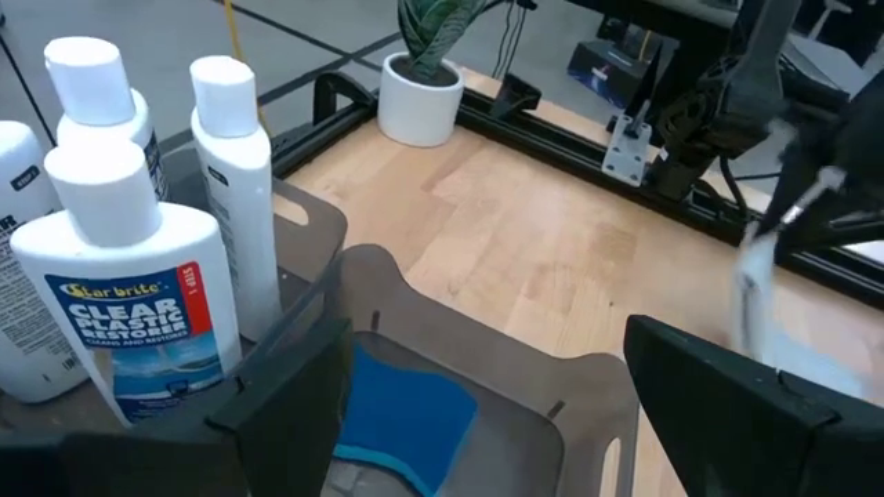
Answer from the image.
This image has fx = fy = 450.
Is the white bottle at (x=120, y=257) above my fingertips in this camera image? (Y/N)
Y
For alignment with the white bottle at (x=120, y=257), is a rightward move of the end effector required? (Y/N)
N
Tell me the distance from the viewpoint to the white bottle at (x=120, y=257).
0.157 m
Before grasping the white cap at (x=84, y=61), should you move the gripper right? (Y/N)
N
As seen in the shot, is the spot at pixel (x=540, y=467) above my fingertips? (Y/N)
N
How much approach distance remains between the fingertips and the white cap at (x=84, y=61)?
0.102 m
